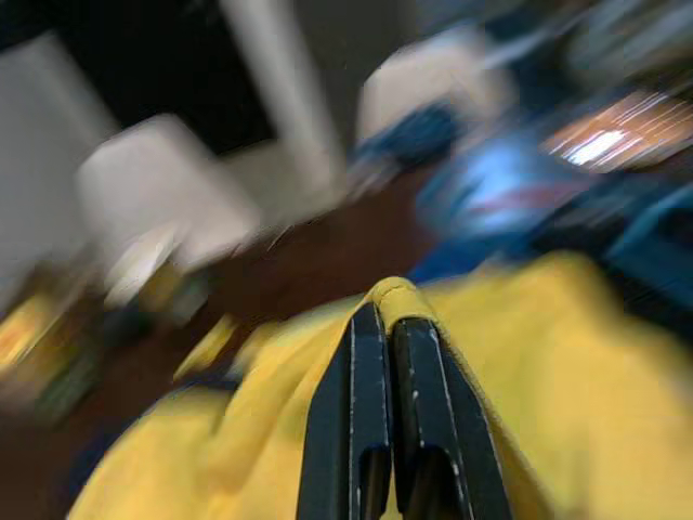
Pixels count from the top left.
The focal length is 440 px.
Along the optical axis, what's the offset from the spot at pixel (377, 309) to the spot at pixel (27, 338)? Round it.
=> about 16 inches
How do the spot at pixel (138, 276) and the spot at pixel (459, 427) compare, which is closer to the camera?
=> the spot at pixel (459, 427)
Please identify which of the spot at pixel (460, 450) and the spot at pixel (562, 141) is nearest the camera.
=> the spot at pixel (460, 450)
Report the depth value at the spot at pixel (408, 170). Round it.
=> about 34 inches
